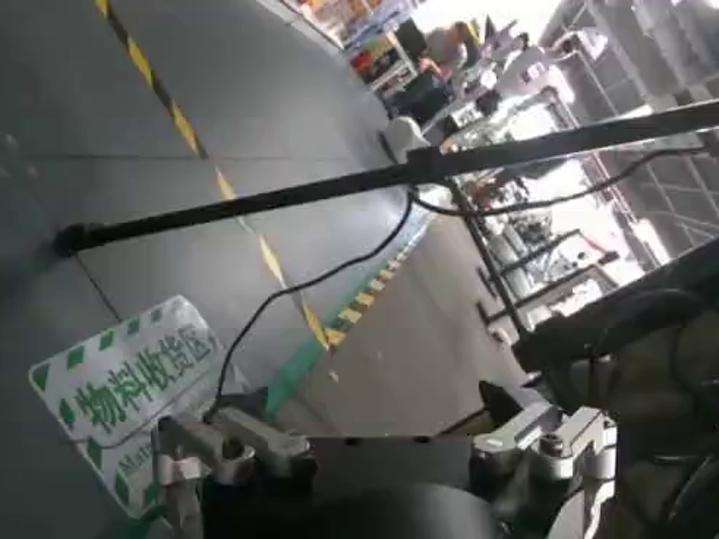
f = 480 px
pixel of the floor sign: (122, 388)
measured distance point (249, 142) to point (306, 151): 37.7 centimetres
